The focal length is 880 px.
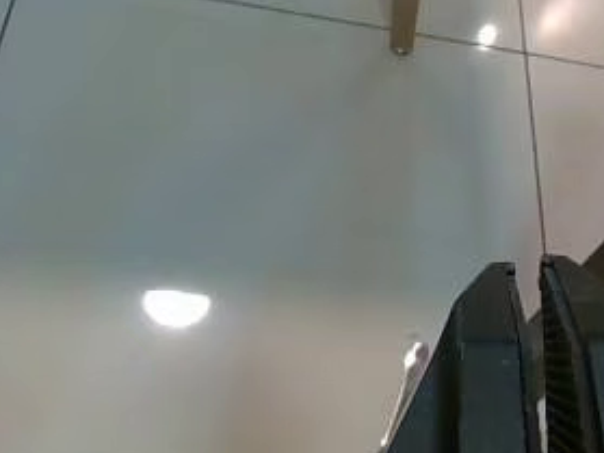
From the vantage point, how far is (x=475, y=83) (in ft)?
3.124

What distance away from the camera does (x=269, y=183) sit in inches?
33.88

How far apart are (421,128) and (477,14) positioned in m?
0.189

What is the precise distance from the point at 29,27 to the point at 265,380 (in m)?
0.425

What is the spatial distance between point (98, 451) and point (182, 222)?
0.215 meters

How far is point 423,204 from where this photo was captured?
2.864ft

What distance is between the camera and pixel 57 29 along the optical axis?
0.903 meters

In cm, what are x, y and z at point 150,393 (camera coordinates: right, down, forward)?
(-12.0, 13.4, 74.8)

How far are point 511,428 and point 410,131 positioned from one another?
0.846 meters

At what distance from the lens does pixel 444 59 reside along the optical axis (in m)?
0.962

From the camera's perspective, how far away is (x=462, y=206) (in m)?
0.878

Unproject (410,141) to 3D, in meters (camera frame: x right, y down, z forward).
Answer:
(0.113, -0.088, 0.905)

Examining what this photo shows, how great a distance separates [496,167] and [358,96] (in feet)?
0.539

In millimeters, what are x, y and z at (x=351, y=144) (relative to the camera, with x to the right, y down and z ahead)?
(52, -85, 893)

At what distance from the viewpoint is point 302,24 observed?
3.125 feet

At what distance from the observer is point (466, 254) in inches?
33.63

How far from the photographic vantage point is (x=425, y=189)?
2.892 feet

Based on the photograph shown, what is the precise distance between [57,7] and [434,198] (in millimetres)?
425
